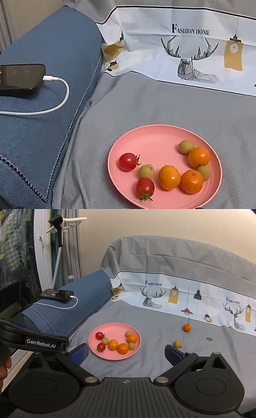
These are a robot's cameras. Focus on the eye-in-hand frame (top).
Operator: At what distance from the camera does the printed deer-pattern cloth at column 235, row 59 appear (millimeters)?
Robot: 742 millimeters
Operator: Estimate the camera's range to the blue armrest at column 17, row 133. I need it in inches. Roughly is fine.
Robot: 12 inches
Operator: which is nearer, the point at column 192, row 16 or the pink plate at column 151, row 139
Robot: the pink plate at column 151, row 139
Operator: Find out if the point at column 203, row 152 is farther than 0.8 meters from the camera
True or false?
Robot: false
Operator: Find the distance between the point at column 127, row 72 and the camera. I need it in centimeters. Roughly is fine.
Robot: 68 centimeters
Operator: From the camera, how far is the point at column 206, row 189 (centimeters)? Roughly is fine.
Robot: 38 centimeters
